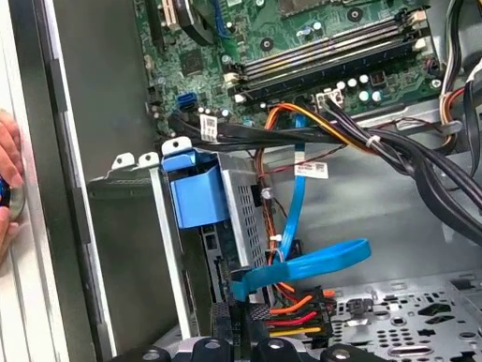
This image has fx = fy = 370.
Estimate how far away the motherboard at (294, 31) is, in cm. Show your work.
Actual size ≈ 25.1 cm
Opposite edges: (141, 42), (427, 22)
Size in the image = √((427 − 141)² + (42 − 22)²) = 287 px
Depth = focal length × actual size / size in the image = 370 × 25.1 / 287 = 32.4 cm
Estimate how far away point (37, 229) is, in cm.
43.4
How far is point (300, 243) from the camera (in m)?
0.33
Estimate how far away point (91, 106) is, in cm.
24.6
